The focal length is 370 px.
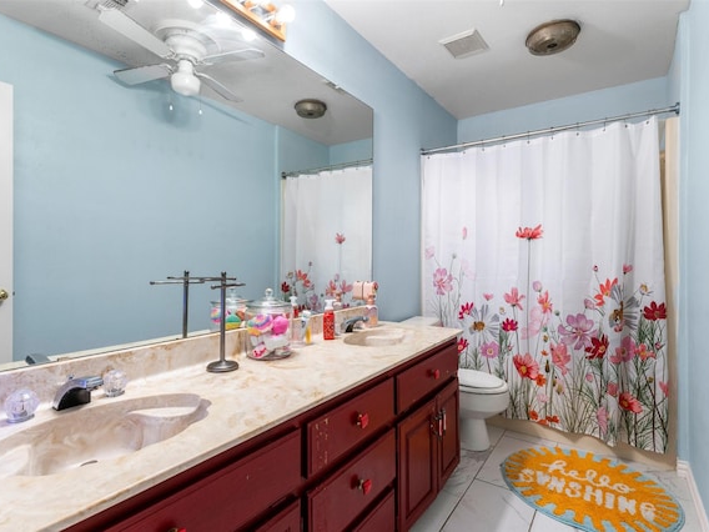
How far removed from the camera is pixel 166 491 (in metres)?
0.65

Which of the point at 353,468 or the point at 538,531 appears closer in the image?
the point at 353,468

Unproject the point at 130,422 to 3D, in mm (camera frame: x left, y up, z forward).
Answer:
(564, -394, 919)

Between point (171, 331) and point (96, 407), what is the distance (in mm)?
354

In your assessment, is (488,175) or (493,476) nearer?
(493,476)

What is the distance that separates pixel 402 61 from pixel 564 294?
177cm

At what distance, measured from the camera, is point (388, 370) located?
51.0 inches

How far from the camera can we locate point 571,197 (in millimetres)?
2251

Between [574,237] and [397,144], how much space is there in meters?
1.22

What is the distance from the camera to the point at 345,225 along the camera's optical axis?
2.09m

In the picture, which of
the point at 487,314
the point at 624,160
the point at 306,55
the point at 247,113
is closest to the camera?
the point at 247,113

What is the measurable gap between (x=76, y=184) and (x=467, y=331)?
2.30m

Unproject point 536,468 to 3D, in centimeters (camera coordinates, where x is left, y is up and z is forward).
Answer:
(-100, -112, 208)

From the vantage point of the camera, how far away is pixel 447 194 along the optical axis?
8.62ft

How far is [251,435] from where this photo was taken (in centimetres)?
78

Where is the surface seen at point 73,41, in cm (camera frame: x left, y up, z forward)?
(75, 60, 97)

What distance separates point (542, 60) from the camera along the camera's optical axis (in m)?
2.41

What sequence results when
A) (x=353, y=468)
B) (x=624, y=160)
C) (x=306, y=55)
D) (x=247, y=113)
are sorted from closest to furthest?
(x=353, y=468) → (x=247, y=113) → (x=306, y=55) → (x=624, y=160)

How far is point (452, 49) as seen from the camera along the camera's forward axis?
226 cm

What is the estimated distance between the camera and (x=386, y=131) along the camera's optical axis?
231cm

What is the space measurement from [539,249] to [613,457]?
1.29 meters

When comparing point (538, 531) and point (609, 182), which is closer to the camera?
point (538, 531)

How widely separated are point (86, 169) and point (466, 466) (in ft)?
7.39
